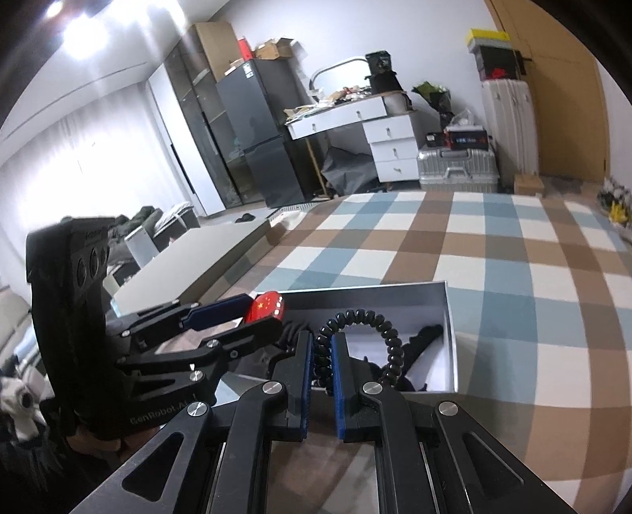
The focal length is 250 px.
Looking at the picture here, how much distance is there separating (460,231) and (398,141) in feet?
4.574

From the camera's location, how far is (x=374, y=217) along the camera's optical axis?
464mm

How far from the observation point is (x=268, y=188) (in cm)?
227.5

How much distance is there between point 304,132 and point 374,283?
1.800m

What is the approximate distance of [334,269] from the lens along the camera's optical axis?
358 millimetres

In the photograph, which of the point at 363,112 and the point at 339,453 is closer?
the point at 339,453

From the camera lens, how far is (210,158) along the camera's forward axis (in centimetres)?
252.7

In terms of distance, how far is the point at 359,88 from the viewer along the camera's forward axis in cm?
151.2

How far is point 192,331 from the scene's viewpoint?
334 mm

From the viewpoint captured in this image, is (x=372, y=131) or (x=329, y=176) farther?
(x=329, y=176)

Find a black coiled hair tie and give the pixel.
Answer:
(367, 329)

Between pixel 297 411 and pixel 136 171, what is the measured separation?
3.560 metres

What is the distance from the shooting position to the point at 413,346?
0.192 meters

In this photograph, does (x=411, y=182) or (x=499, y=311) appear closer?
(x=499, y=311)

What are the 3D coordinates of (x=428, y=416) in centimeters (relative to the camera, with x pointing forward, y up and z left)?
(6.1, -5.1, -3.7)

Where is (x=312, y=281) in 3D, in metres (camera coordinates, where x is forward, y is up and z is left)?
(0.350, -0.035, 0.005)

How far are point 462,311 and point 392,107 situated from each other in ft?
5.195

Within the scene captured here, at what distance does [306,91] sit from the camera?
1966 millimetres
